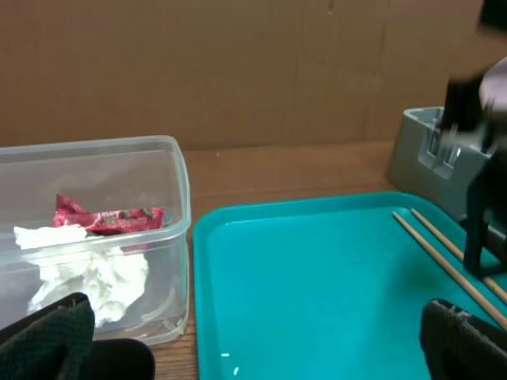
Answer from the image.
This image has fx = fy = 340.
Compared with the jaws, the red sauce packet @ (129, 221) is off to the left.
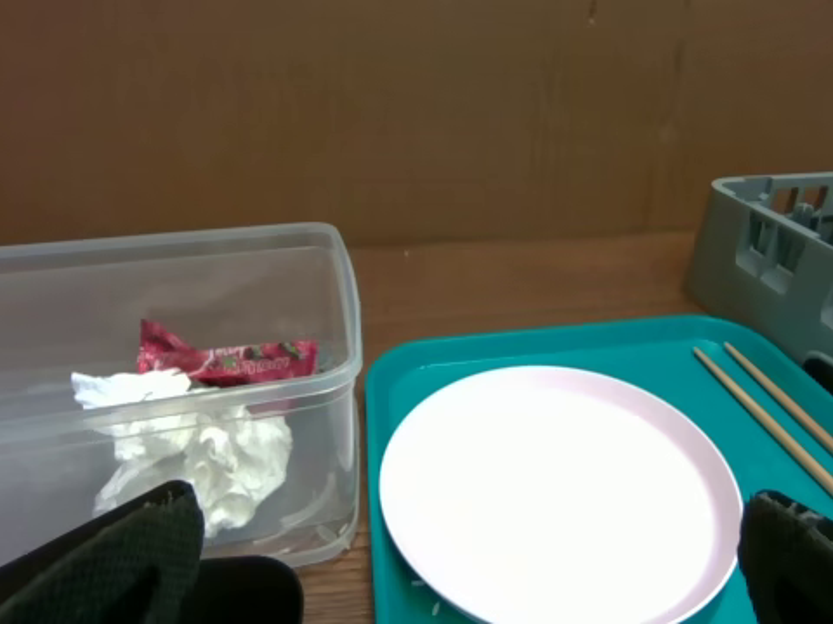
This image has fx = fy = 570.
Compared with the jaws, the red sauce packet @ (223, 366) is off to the left.
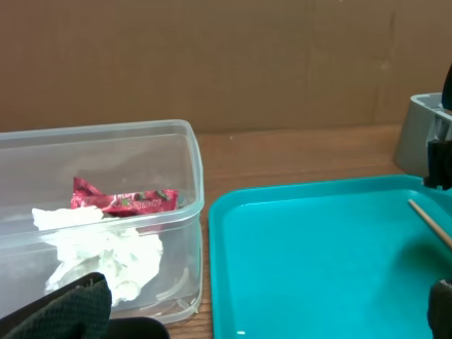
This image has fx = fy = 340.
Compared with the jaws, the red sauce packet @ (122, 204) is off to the left.
